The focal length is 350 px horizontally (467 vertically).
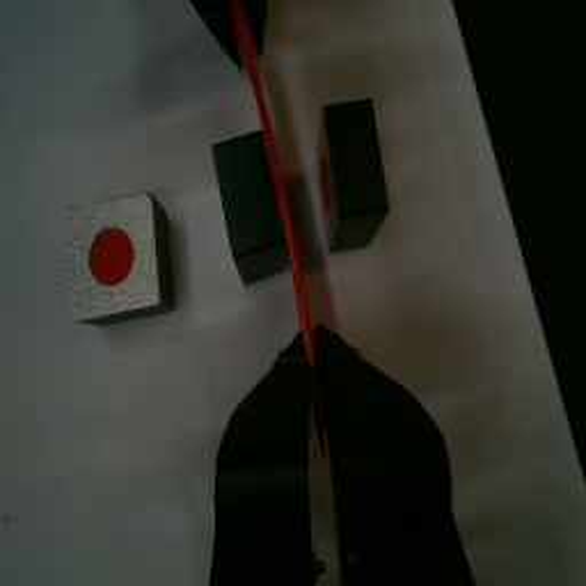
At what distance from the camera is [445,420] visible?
160 millimetres

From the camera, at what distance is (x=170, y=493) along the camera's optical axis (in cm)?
15.8

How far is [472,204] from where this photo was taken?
17.3cm

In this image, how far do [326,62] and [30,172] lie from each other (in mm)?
153

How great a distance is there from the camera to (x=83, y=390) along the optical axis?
16.3 cm

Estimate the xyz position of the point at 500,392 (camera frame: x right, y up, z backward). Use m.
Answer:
(0.096, -0.033, -0.163)

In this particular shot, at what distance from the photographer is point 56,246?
0.170 metres

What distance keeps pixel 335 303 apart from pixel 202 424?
74 millimetres

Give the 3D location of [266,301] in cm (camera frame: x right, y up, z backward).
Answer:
(-1.2, -0.1, -16.5)

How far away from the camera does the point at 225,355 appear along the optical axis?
0.536ft

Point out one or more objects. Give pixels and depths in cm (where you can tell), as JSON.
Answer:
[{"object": "flat white cutting board", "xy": [115, 461], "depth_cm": 15.9}, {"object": "plastic toy knife", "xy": [278, 175]}]

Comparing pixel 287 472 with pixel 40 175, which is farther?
pixel 40 175

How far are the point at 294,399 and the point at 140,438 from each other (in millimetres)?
101

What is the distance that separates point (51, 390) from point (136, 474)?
1.99 inches

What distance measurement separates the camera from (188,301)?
0.544 feet

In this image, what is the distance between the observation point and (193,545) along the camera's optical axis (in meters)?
0.156

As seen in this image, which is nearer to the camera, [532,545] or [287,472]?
[287,472]
